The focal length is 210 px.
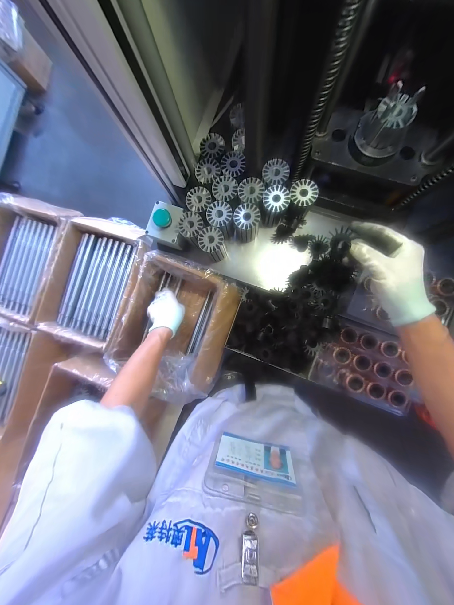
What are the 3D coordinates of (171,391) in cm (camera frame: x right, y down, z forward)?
(-12.3, 19.8, 47.3)

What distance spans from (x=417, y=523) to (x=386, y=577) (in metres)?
0.078

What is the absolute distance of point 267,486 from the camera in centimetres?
21.8

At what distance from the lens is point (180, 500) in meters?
0.200

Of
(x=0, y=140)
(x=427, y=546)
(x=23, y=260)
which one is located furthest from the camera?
(x=0, y=140)

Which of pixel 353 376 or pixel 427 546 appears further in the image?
pixel 353 376

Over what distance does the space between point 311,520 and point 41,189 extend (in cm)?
205.2

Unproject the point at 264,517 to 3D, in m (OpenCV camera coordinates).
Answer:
(0.034, 0.194, 0.192)

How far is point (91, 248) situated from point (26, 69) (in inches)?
79.61

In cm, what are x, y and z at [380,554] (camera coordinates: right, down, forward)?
(12.9, 21.2, 17.8)

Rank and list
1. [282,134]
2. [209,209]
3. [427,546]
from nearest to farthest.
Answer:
[427,546], [209,209], [282,134]

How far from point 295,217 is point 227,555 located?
1.637 ft

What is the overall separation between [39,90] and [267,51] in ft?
7.662

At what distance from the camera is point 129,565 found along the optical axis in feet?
0.522

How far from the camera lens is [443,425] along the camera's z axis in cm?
29.3

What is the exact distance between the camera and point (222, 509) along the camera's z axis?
0.657 feet

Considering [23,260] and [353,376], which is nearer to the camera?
[353,376]

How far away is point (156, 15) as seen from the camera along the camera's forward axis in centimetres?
31.4

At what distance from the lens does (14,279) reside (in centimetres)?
58.2

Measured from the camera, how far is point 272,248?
49.4 cm

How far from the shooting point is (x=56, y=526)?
0.172 metres

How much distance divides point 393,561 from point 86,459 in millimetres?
299

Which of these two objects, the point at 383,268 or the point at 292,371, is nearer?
the point at 383,268
